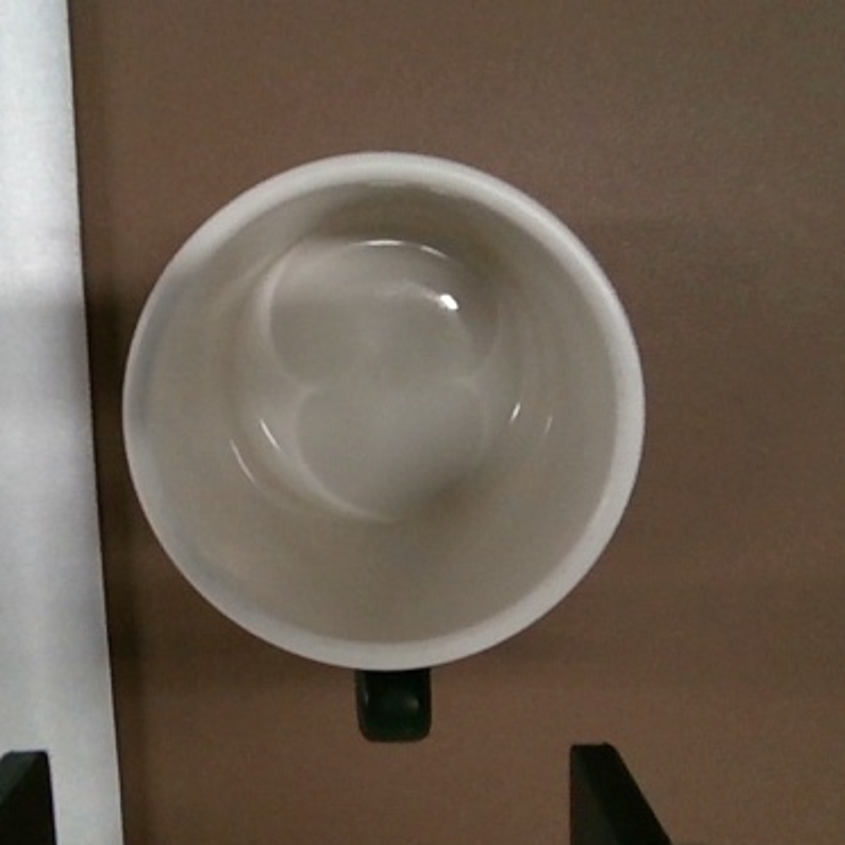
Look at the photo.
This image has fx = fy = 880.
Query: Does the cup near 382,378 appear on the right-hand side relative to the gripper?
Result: Yes
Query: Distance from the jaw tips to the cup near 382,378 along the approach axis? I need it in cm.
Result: Approx. 8.8 centimeters
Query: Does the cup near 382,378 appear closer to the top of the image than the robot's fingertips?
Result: Yes
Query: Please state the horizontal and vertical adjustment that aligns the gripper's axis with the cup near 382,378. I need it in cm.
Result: Right by 1.5 centimeters, then up by 6.7 centimeters
